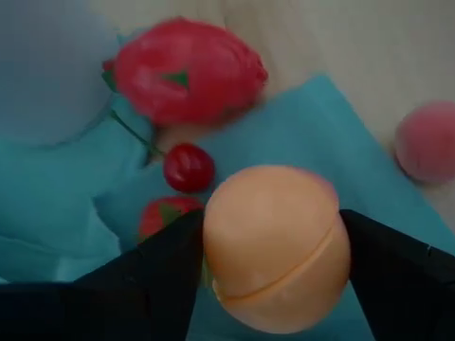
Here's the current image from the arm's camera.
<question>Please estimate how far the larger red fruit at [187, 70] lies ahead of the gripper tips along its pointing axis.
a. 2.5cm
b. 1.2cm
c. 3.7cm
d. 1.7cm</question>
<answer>c</answer>
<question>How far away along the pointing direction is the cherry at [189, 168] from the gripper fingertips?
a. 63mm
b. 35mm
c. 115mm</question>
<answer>b</answer>
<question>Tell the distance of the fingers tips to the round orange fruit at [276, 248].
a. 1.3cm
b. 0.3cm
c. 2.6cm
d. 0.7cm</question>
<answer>c</answer>
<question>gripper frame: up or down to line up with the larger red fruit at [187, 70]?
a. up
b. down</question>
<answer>a</answer>
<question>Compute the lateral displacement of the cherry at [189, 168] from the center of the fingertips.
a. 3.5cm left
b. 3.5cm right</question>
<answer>a</answer>
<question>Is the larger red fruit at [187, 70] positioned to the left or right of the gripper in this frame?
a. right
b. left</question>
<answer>b</answer>
